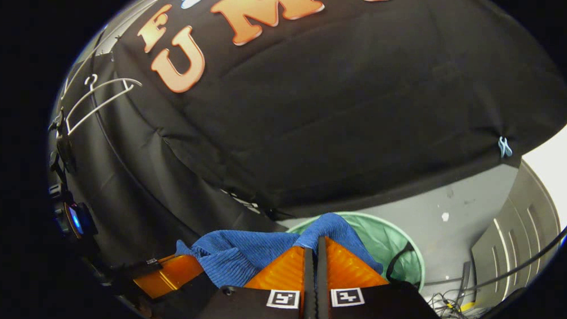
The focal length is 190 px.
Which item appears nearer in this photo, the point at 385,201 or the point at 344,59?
the point at 344,59

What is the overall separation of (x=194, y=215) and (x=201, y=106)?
0.677m

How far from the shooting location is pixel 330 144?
78.3cm

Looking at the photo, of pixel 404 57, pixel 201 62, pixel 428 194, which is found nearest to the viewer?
pixel 404 57

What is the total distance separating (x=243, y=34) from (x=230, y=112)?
15.15 inches

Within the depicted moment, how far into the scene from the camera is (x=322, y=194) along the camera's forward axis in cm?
98.9

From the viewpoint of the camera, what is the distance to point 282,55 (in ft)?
1.886

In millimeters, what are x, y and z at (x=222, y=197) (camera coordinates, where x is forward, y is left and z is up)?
(940, 339, -231)

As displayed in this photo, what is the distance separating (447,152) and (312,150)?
74.1 cm

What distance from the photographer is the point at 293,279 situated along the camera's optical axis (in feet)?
0.278

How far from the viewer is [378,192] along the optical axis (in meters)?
0.926

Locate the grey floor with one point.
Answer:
[463,220]

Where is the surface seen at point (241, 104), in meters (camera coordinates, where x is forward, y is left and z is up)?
(0.727, 0.182, 0.261)

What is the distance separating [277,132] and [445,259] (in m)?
1.098

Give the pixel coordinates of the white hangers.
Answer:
(98, 95)

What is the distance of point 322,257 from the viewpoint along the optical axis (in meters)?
0.104

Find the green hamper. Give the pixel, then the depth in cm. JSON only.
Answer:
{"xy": [387, 242], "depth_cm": 38.0}

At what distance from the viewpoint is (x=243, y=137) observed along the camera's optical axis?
831 millimetres

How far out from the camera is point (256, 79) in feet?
2.128

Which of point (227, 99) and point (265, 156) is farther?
point (265, 156)
